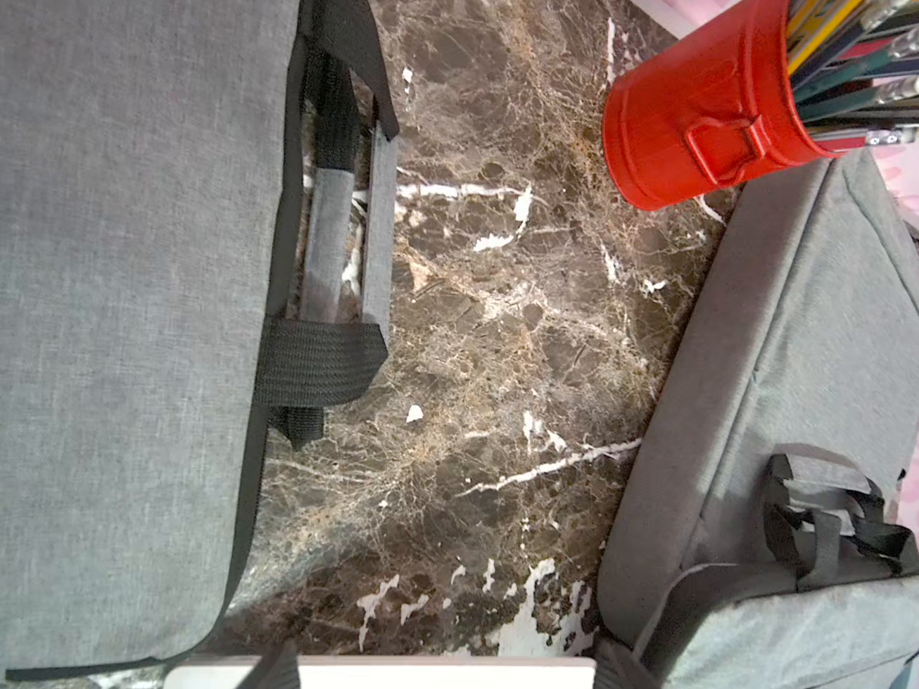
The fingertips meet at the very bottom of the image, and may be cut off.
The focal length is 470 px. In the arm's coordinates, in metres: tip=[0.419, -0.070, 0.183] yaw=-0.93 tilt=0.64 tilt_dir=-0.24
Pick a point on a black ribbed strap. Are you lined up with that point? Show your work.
Black ribbed strap: at (322, 362)
Where the gripper would land, going straight down: (281, 483)
Error right in the picture ≈ 0.014 m
Error up in the picture ≈ 0.058 m
Picture right, in the arm's axes = (cos(yaw), sin(yaw)) = (cos(-0.93), sin(-0.93)) = (0.598, -0.802)
Picture up, in the arm's axes = (-sin(yaw), cos(yaw)) = (0.802, 0.598)
Move = error right × picture right + error up × picture up = 0.014 × (0.598, -0.802) + 0.058 × (0.802, 0.598) = (0.055, 0.023) m
Goal = tip + move = (0.419, -0.070) + (0.055, 0.023) = (0.474, -0.047) m
Distance to move = √(0.055² + 0.023²) = 0.060 m
Lined up (within 0.02 m)? 0.060 ≥ 0.02, so no
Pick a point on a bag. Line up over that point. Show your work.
Bag: at (50, 356)
Where the gripper would land, going straight down: (281, 483)
Error right in the picture ≈ -0.082 m
Error up in the picture ≈ 0.060 m
Picture right, in the arm's axes = (cos(yaw), sin(yaw)) = (cos(-0.93), sin(-0.93)) = (0.598, -0.802)
Picture up, in the arm's axes = (-sin(yaw), cos(yaw)) = (0.802, 0.598)
Move = error right × picture right + error up × picture up = -0.082 × (0.598, -0.802) + 0.060 × (0.802, 0.598) = (-0.001, 0.102) m
Goal = tip + move = (0.419, -0.070) + (-0.001, 0.102) = (0.418, 0.032) m
Distance to move = √((-0.001)² + 0.102²) = 0.102 m
Already lined up (within 0.02 m)? 0.102 ≥ 0.02, so no
